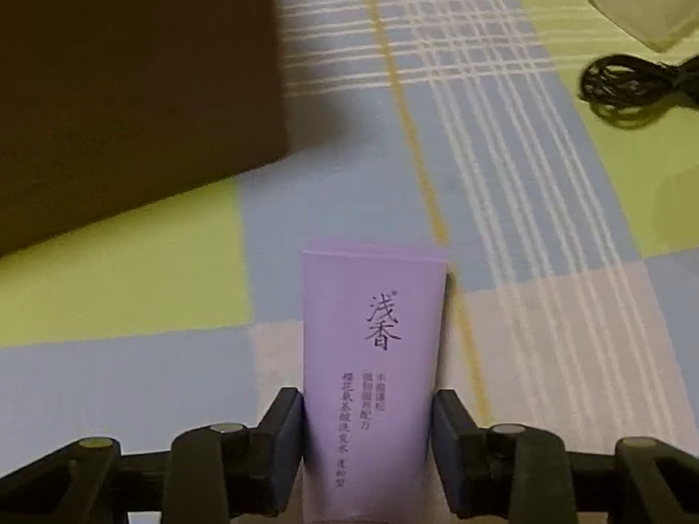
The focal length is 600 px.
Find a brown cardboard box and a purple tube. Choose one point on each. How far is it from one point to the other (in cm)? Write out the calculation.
Brown cardboard box: pixel (13, 53), depth ≈ 13.1 cm
Purple tube: pixel (374, 300), depth ≈ 14.7 cm
Difference in the image plane ≈ 11.5 cm
Depth difference = 14.7 - 13.1 = 1.6 cm
Total distance = √(difference in the image plane² + depth difference²) = √(11.5² + 1.6²) = 11.6 cm
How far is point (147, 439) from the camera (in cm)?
17.8
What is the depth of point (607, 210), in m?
0.222
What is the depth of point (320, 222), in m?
0.215
